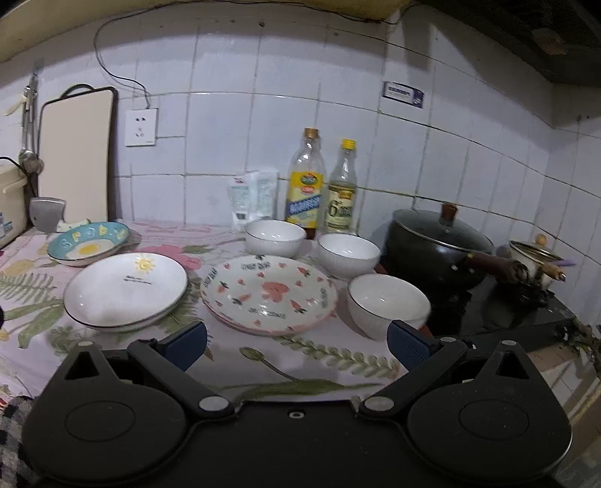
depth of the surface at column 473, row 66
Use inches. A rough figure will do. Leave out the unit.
21
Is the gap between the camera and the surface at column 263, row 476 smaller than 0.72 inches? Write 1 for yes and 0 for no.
0
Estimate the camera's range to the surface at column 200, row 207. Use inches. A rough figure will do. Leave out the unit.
26
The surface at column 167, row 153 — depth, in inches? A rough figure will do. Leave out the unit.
23
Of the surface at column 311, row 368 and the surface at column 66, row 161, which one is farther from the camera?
surface at column 66, row 161
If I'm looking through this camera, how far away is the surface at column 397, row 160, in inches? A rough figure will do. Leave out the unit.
26
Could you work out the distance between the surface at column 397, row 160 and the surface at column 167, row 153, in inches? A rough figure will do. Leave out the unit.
23
